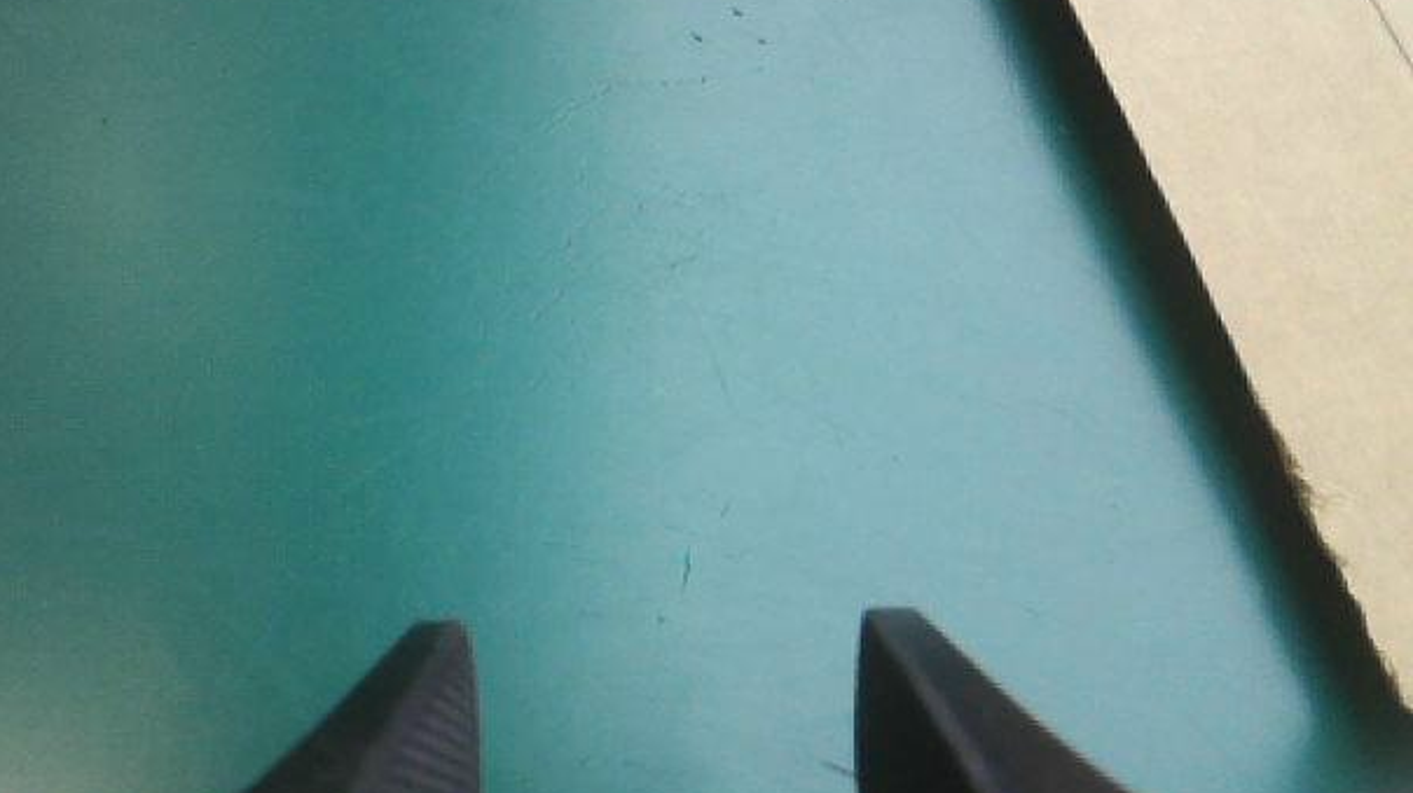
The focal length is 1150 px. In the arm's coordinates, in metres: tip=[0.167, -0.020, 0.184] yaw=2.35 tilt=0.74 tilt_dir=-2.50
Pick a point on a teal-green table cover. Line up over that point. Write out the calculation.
Teal-green table cover: at (501, 239)
Spot straight below the gripper: (596, 765)
Error right in the picture ≈ -0.021 m
Error up in the picture ≈ 0.118 m
Picture right, in the arm's axes = (cos(yaw), sin(yaw)) = (cos(2.35), sin(2.35)) = (-0.703, 0.711)
Picture up, in the arm's axes = (-sin(yaw), cos(yaw)) = (-0.711, -0.703)
Move = error right * picture right + error up * picture up = -0.021 * (-0.703, 0.711) + 0.118 * (-0.711, -0.703) = (-0.069, -0.098) m
Goal = tip + move = (0.167, -0.020) + (-0.069, -0.098) = (0.098, -0.118) m
Length of the move = sqrt((-0.069)^2 + (-0.098)^2) = 0.120 m
Already lined up (within 0.02 m)? 0.120 >= 0.02, so no
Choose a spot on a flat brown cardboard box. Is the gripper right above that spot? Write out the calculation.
Flat brown cardboard box: at (1273, 122)
Spot straight below the gripper: (596, 765)
Error right in the picture ≈ 0.174 m
Error up in the picture ≈ 0.155 m
Picture right, in the arm's axes = (cos(yaw), sin(yaw)) = (cos(2.35), sin(2.35)) = (-0.703, 0.711)
Picture up, in the arm's axes = (-sin(yaw), cos(yaw)) = (-0.711, -0.703)
Move = error right * picture right + error up * picture up = 0.174 * (-0.703, 0.711) + 0.155 * (-0.711, -0.703) = (-0.233, 0.015) m
Goal = tip + move = (0.167, -0.020) + (-0.233, 0.015) = (-0.066, -0.005) m
Length of the move = sqrt((-0.233)^2 + 0.015^2) = 0.233 m
Lined up (within 0.02 m)? 0.233 >= 0.02, so no
